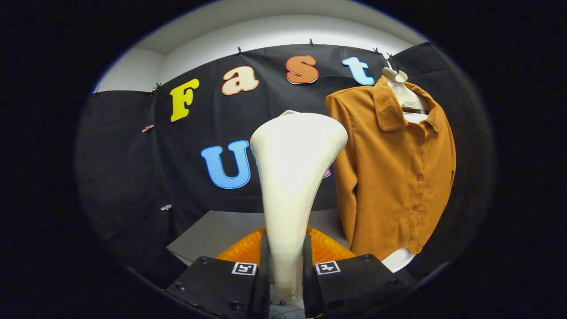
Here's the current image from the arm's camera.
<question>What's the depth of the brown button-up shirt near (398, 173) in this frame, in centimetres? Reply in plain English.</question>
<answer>I'd estimate 26.1 centimeters.</answer>
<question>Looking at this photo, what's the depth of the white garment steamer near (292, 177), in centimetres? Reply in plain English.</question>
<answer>Close to 12.0 centimeters.</answer>
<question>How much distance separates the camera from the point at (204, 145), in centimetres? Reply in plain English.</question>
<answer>Looks like 83.3 centimeters.</answer>
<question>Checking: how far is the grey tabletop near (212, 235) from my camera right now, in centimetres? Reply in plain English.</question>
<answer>Maybe 39.5 centimeters.</answer>
